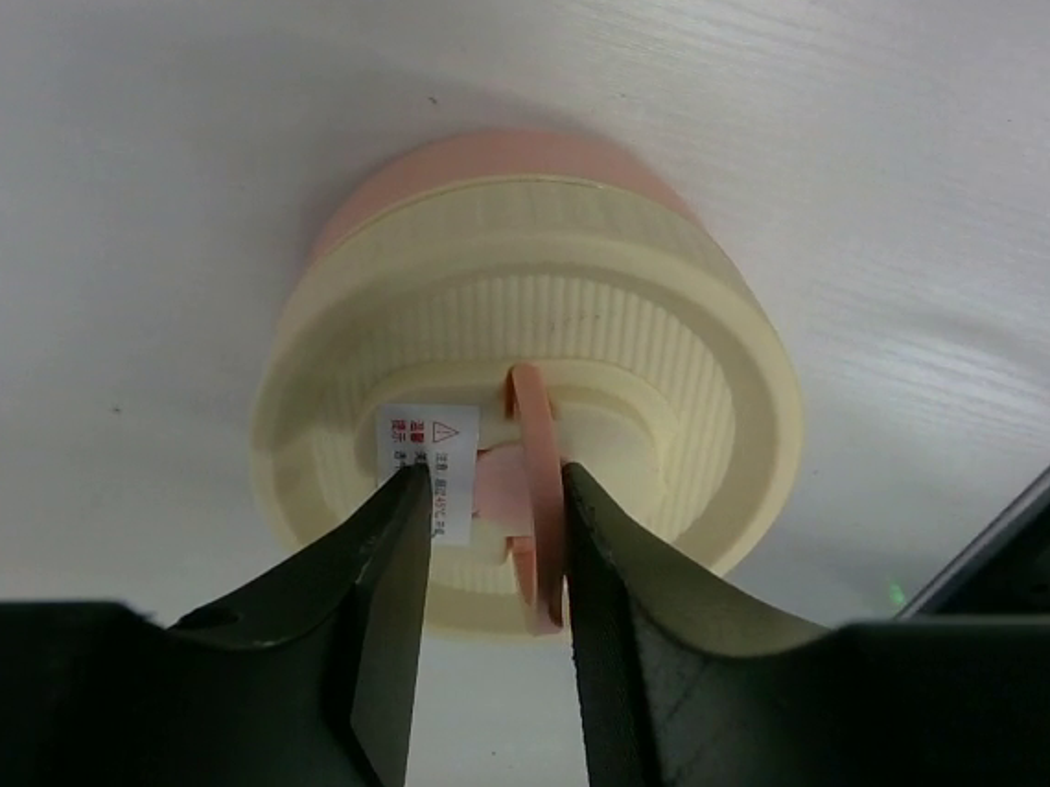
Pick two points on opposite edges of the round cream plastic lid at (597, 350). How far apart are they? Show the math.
True size ≈ 9.6 cm
Opposite edges: (279, 331), (788, 362)
Size in pixels = √((788 - 279)² + (362 - 331)²) = 510 px
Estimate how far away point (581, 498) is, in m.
0.12
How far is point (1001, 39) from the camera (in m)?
0.16
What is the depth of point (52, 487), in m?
0.24
